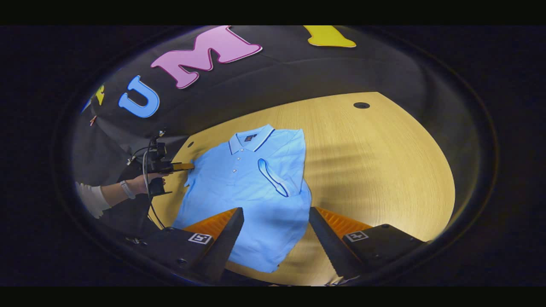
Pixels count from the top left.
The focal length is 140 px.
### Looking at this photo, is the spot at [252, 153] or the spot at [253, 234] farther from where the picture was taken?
the spot at [252, 153]

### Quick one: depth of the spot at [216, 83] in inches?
16.9 in

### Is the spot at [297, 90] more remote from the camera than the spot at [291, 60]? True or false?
true

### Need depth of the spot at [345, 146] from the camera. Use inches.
11.5 in

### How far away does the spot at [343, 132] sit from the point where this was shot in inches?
12.7 in

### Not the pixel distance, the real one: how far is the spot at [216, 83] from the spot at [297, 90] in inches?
12.9 in

